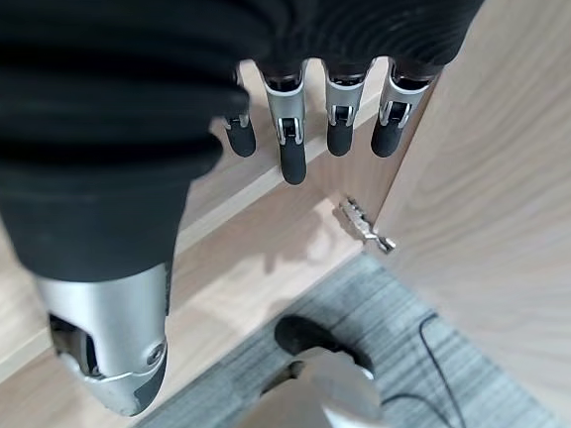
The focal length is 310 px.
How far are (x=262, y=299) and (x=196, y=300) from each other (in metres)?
0.121

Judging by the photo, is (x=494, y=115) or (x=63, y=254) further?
(x=494, y=115)

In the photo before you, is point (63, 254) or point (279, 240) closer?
point (63, 254)

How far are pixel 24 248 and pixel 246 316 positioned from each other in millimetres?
548

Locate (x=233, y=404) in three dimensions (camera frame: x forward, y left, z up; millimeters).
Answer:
(572, 97, -354)

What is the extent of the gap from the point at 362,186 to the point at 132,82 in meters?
0.395

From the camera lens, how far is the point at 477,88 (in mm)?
189

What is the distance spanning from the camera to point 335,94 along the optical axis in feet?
0.481

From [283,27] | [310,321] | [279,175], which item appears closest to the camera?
[283,27]

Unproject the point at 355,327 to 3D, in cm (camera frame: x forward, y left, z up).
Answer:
(63.6, -14.2, -23.1)

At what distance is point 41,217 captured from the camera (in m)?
0.055

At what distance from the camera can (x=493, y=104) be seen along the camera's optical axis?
18.8cm

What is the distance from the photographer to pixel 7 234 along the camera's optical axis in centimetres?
6.3

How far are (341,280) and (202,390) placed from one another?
1.111 feet

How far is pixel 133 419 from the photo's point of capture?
507 millimetres

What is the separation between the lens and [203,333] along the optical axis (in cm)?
56.6

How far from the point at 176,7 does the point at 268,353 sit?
0.611 m

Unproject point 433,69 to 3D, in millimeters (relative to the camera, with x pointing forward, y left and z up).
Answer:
(108, -50, 48)

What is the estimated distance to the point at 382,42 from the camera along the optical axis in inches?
2.95

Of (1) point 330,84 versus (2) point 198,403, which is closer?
(1) point 330,84

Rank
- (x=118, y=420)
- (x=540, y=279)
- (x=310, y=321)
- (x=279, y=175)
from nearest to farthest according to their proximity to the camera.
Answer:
1. (x=279, y=175)
2. (x=540, y=279)
3. (x=118, y=420)
4. (x=310, y=321)

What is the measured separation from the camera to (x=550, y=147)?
7.06 inches

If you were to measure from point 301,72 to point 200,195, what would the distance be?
83mm
